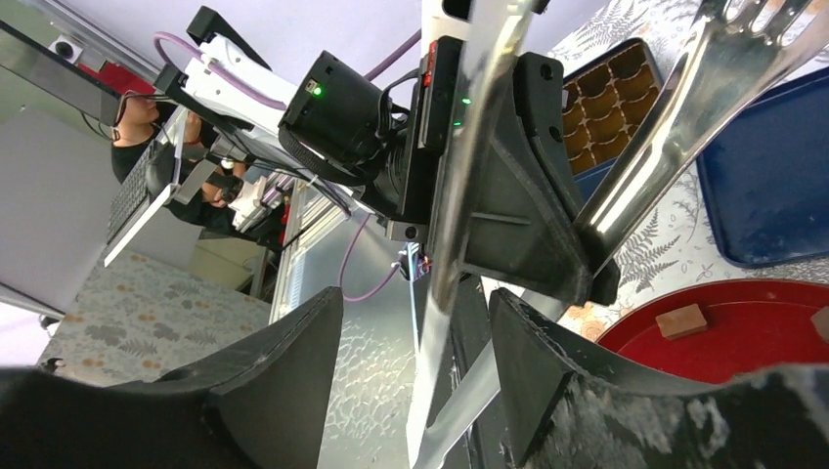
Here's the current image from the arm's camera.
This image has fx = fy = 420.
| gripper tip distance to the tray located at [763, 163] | 42.3 centimetres |
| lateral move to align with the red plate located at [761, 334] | 27.5 centimetres to the right |
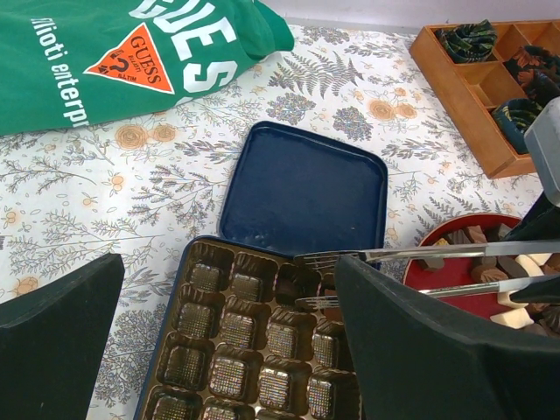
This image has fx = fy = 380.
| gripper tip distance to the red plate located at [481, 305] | 40.0 centimetres |
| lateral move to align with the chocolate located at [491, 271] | 28.8 centimetres to the right |
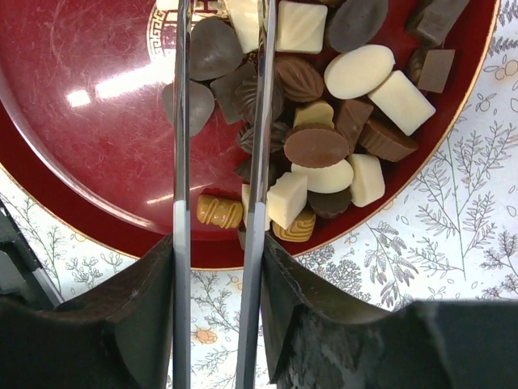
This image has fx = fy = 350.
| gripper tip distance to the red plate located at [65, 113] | 15.0 centimetres |
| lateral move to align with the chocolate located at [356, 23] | 7.3 centimetres to the right |
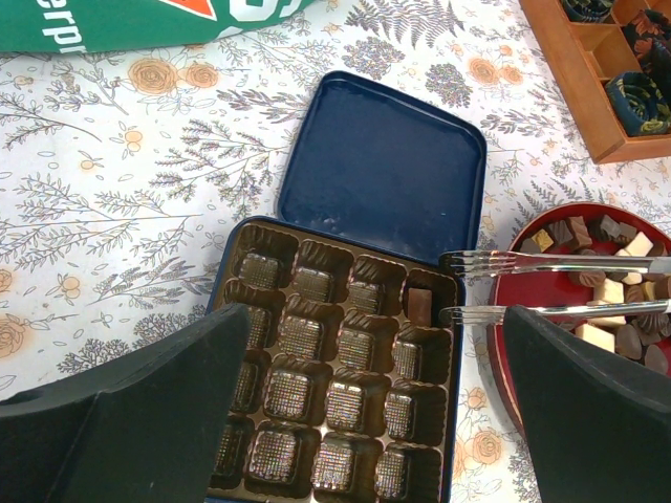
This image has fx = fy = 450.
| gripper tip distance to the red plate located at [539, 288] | 33.6 centimetres |
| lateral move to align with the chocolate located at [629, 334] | 24.3 centimetres to the right |
